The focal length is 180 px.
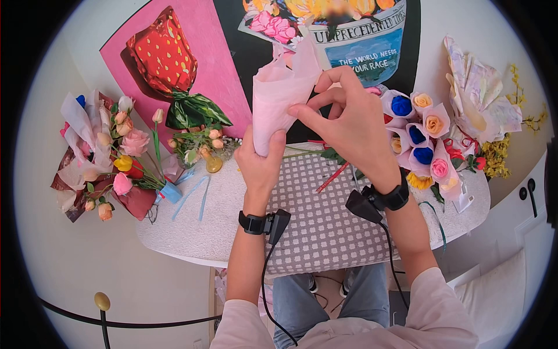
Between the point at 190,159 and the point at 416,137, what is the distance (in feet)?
2.071

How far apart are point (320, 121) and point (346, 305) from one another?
26.35 inches

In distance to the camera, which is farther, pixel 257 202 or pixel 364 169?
pixel 257 202

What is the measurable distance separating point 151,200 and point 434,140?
94.7 cm

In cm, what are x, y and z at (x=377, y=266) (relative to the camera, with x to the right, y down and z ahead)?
(34.5, 31.6, 56.1)

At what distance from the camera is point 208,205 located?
47.5 centimetres

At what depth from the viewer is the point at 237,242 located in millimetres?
328

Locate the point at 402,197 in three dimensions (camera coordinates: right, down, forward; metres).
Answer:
(0.160, 0.020, 0.209)

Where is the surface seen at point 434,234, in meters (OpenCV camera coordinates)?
(0.370, 0.129, 0.316)

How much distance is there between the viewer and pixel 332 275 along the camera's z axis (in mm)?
974

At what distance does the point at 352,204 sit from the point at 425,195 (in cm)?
30.5

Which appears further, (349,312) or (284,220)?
(349,312)

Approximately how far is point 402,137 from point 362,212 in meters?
0.256

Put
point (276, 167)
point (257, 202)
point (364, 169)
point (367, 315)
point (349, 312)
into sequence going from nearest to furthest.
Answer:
1. point (364, 169)
2. point (276, 167)
3. point (257, 202)
4. point (367, 315)
5. point (349, 312)

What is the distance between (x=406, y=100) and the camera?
327mm

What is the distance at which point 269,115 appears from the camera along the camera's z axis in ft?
0.670

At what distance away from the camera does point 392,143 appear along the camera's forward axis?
16.37 inches

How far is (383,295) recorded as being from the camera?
0.483m

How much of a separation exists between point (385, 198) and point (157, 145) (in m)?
0.555

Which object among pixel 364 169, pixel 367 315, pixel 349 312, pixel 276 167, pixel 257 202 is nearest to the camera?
pixel 364 169

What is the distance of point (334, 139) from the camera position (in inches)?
7.86

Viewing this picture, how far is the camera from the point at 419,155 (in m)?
0.365
